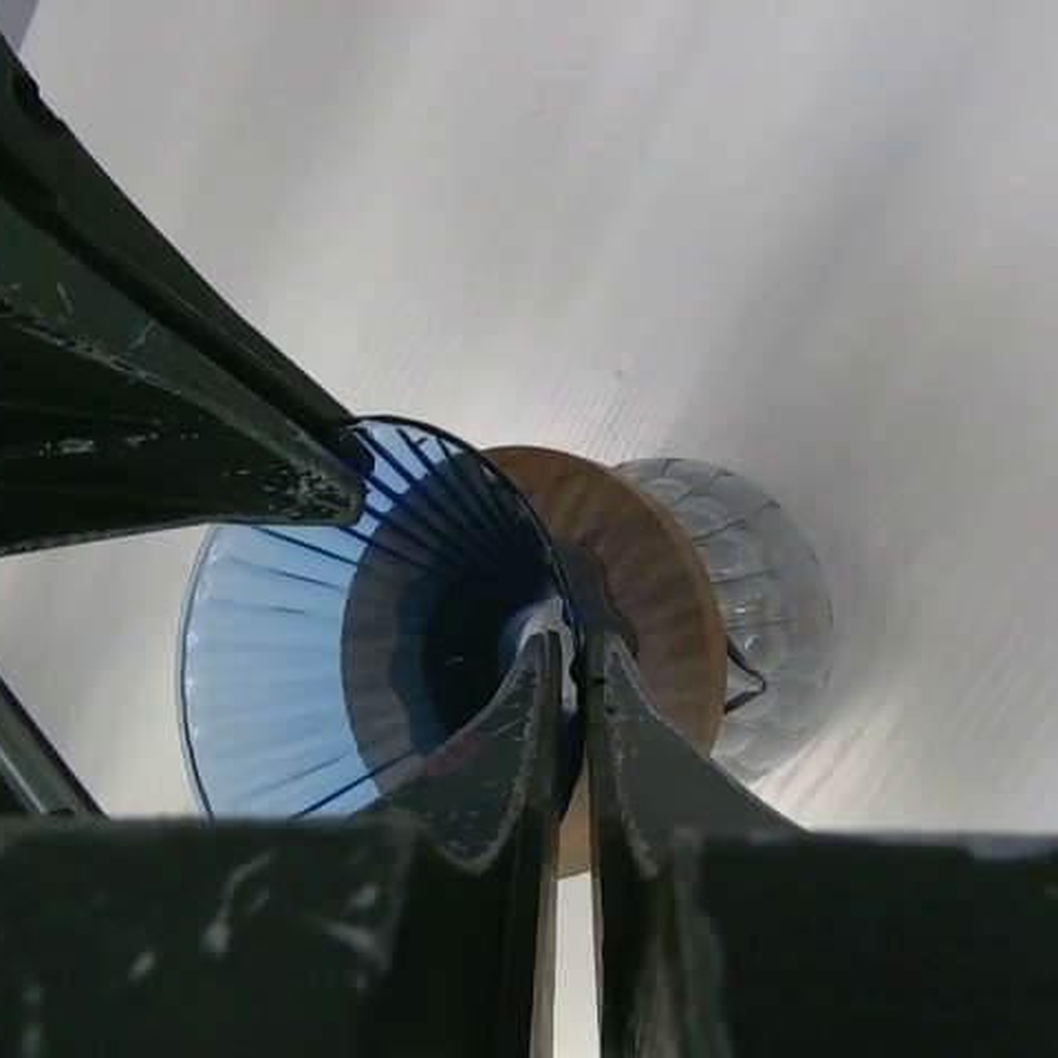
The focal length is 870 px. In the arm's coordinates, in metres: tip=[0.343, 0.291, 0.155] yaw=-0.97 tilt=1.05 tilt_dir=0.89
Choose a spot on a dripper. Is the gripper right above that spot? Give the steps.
Dripper: pixel (276, 664)
Where the gripper would land: (655, 650)
Offset right in the picture ≈ -0.076 m
Offset up in the picture ≈ -0.003 m
Picture right, in the arm's axes = (cos(yaw), sin(yaw)) = (cos(-0.97), sin(-0.97)) = (0.565, -0.825)
Picture up, in the arm's axes = (-sin(yaw), cos(yaw)) = (0.825, 0.565)
Move = offset right × picture right + offset up × picture up = -0.076 × (0.565, -0.825) + (-0.003) × (0.825, 0.565) = (-0.045, 0.061) m
New position = tip + move = (0.343, 0.291) + (-0.045, 0.061) = (0.298, 0.352) m
Distance to move = √((-0.045)² + 0.061²) = 0.076 m
Lined up (within 0.02 m)? 0.076 ≥ 0.02, so no
